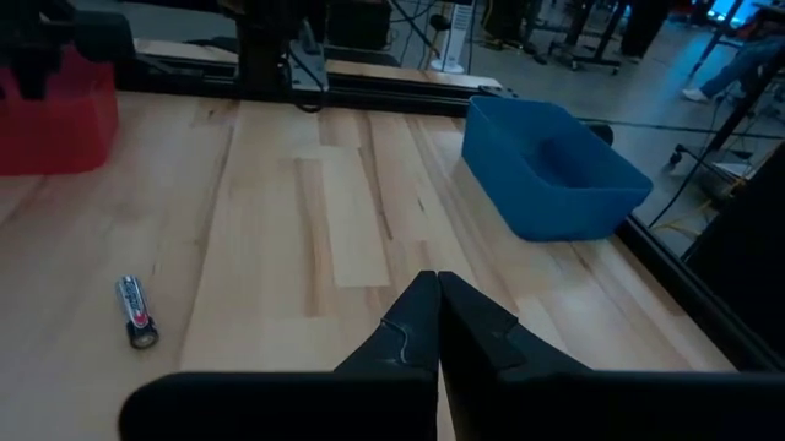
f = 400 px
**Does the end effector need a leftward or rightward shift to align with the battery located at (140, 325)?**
left

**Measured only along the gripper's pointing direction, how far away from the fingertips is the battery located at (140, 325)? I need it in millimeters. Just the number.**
94

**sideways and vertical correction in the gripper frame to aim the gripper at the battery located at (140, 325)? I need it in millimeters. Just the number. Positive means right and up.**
-157, -78

